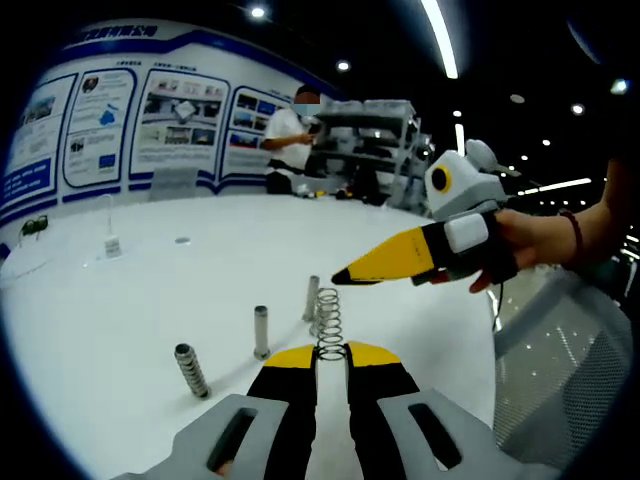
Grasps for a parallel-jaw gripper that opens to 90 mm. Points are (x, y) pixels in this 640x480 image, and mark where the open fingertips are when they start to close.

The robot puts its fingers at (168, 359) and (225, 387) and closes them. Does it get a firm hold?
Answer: Yes

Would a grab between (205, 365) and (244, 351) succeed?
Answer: No

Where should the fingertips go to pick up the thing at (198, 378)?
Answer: [[173, 381], [214, 368]]

